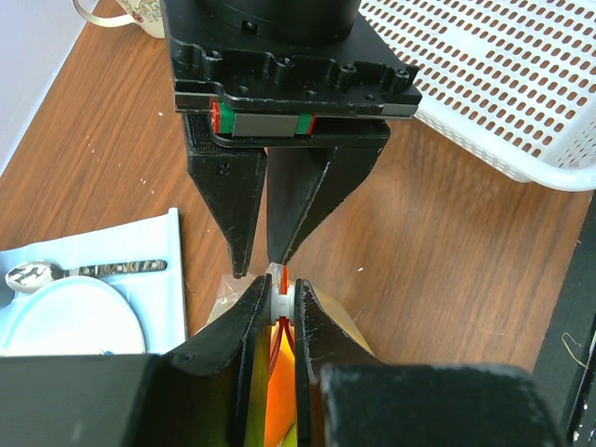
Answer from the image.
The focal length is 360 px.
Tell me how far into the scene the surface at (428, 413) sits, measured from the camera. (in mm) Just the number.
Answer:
31
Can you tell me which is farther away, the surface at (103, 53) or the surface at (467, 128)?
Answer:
surface at (103, 53)
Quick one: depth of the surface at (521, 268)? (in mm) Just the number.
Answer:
312
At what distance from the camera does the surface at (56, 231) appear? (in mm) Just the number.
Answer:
470
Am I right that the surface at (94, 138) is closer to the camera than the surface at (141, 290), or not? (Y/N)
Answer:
N
